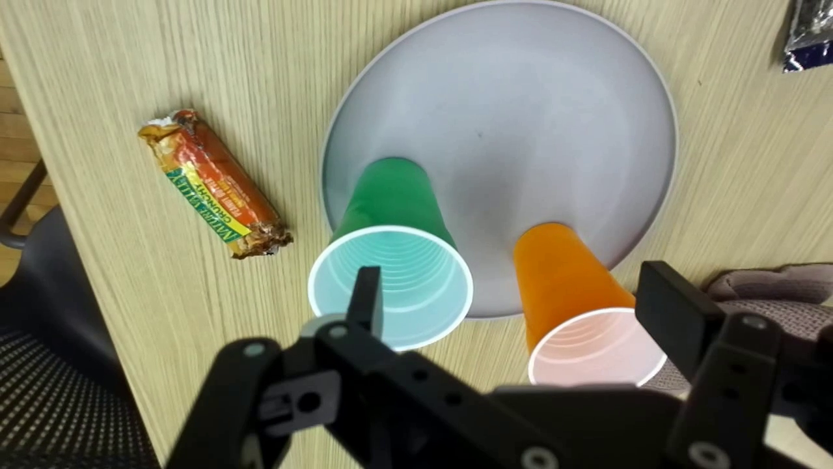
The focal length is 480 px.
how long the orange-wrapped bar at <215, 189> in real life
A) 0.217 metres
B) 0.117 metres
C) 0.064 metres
B) 0.117 metres

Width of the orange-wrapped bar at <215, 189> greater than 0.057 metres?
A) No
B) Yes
A) No

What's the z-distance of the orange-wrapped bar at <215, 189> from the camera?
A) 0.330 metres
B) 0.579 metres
A) 0.330 metres

